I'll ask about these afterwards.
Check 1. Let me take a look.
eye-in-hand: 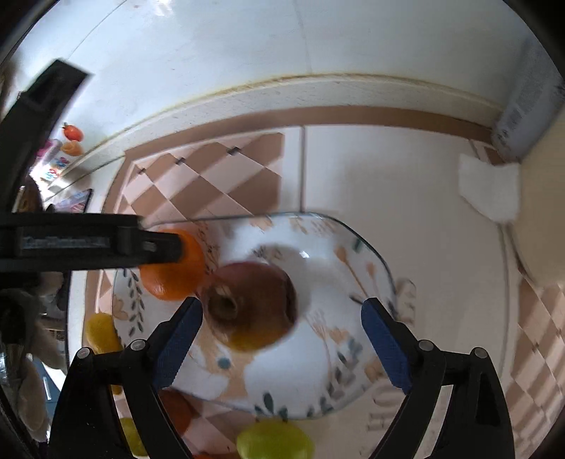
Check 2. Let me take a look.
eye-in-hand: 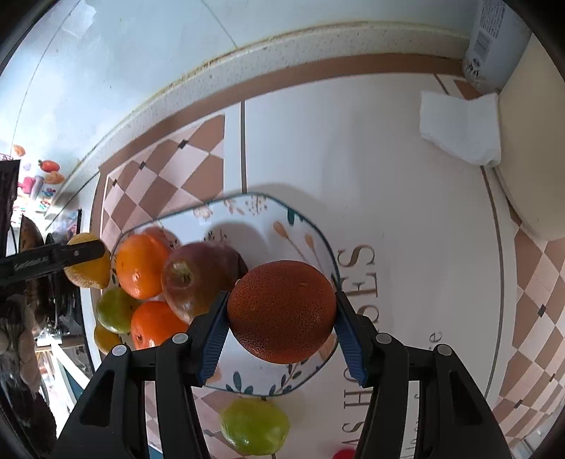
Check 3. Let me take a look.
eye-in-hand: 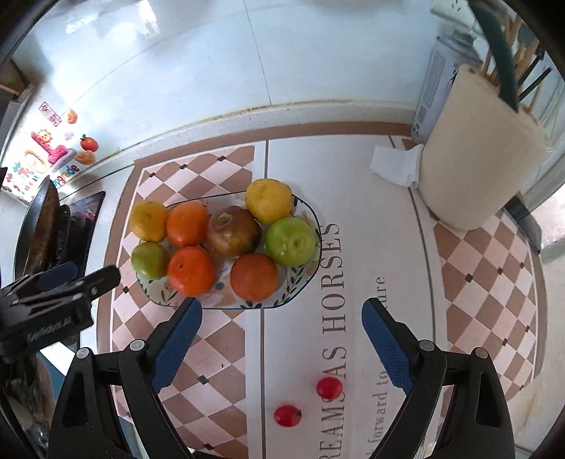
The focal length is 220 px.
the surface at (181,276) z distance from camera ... 9.4 inches
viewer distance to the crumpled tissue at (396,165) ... 11.8 inches
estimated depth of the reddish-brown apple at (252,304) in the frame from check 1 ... 4.8 inches
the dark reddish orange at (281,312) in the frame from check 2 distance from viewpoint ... 3.3 inches
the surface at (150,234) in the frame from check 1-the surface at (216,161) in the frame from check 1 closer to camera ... the surface at (150,234) in the frame from check 1
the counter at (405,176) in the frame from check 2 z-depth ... 5.9 inches
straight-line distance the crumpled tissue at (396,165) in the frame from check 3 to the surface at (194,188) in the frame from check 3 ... 13.4 inches
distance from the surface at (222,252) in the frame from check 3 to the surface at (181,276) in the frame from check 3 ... 2.3 inches
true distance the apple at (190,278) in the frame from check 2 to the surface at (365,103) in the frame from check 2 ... 8.3 inches
